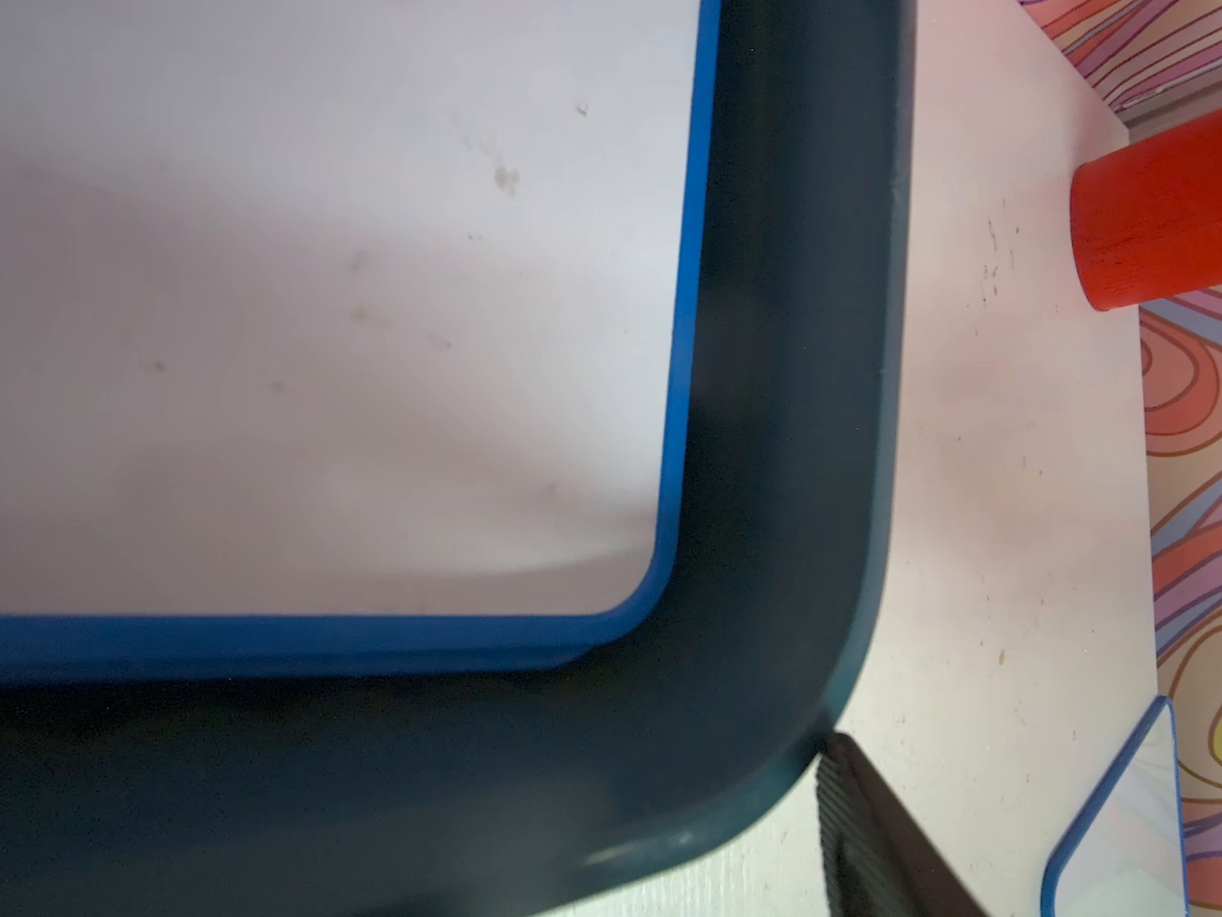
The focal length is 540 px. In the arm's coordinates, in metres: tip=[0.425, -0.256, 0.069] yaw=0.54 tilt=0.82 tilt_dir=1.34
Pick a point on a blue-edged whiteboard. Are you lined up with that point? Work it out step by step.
Blue-edged whiteboard: at (281, 262)
Where the gripper would land if it went straight down: (518, 706)
Offset right in the image ≈ -0.054 m
Offset up in the image ≈ 0.089 m
Image right, in the arm's axes = (cos(yaw), sin(yaw)) = (cos(0.54), sin(0.54)) = (0.858, 0.514)
Image up, in the arm's axes = (-sin(yaw), cos(yaw)) = (-0.514, 0.858)
Move = offset right · image right + offset up · image up = -0.054 · (0.858, 0.514) + 0.089 · (-0.514, 0.858) = (-0.092, 0.049) m
Target = tip + move = (0.425, -0.256) + (-0.092, 0.049) = (0.333, -0.207) m
Length of the move = √((-0.092)² + 0.049²) = 0.104 m
Lined up (within 0.02 m)? 0.104 ≥ 0.02, so no
